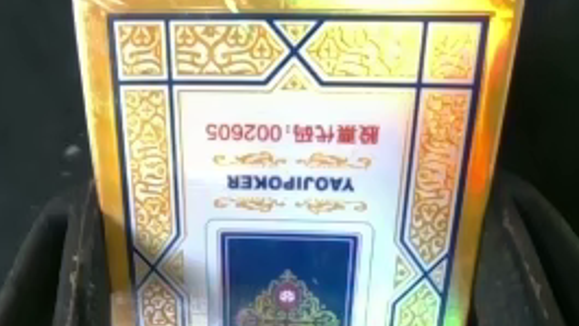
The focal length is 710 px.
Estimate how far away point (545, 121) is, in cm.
18.2
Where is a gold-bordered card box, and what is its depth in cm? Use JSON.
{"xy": [296, 84], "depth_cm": 9.5}
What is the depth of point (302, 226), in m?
0.105
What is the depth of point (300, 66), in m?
0.094
